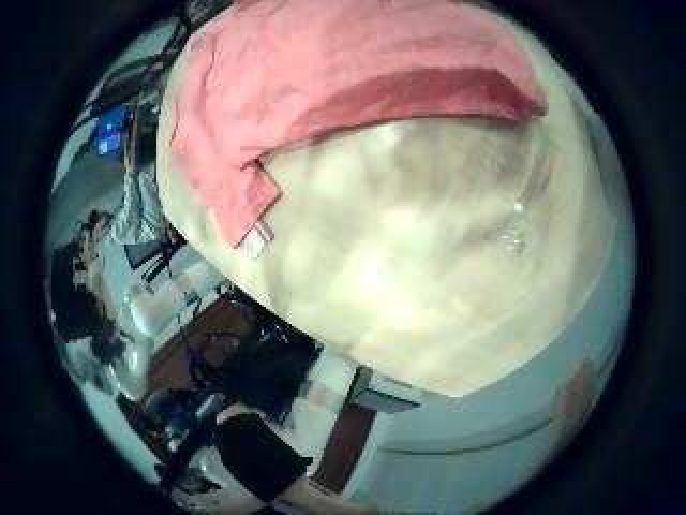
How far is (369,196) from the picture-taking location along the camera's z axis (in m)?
0.16

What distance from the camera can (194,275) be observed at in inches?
13.88

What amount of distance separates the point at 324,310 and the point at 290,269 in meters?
0.09

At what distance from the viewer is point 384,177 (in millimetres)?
145

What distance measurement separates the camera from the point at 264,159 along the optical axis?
0.603ft

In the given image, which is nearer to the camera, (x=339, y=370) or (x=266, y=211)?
(x=266, y=211)

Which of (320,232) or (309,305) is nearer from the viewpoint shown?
(320,232)

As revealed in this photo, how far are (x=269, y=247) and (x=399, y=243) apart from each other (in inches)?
7.84

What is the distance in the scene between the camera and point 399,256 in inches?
6.91

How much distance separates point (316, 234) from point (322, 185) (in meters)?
0.06

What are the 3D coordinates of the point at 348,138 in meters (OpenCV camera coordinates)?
(0.011, -0.114, 0.139)

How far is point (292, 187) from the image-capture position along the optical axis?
7.39 inches

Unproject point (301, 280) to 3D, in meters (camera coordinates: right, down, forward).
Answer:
(-0.059, 0.043, 0.257)

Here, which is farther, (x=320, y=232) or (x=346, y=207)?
(x=320, y=232)

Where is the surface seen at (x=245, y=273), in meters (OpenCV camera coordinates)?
(-0.202, 0.044, 0.323)

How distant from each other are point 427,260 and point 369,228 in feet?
0.24

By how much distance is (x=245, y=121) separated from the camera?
0.477 feet

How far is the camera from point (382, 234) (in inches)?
6.79

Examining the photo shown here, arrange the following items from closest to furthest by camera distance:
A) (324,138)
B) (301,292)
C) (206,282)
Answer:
(324,138), (301,292), (206,282)

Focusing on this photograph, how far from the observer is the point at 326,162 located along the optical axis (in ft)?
0.52

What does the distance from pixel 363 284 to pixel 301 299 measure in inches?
5.06

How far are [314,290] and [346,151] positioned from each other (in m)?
0.20

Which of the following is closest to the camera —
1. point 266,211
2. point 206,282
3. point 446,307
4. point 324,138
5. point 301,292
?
point 324,138
